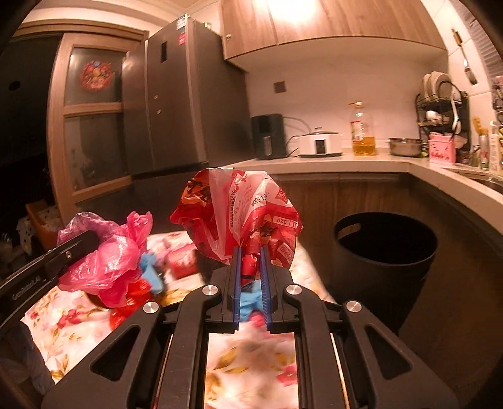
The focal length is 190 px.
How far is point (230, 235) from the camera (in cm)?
12.8
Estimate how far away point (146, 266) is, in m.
0.321
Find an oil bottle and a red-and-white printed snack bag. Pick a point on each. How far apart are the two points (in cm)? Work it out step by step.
Oil bottle: pixel (362, 130), depth ≈ 95.2 cm
Red-and-white printed snack bag: pixel (228, 208), depth ≈ 13.2 cm
Gap across the image ≈ 81.7 cm
Depth gap = 95.2 - 13.2 = 82.0 cm
Total distance = sqrt(gap across the image^2 + depth gap^2) = sqrt(81.7^2 + 82.0^2) = 115.8 cm
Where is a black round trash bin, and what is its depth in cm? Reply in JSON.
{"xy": [383, 253], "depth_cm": 39.1}
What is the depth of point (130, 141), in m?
1.131
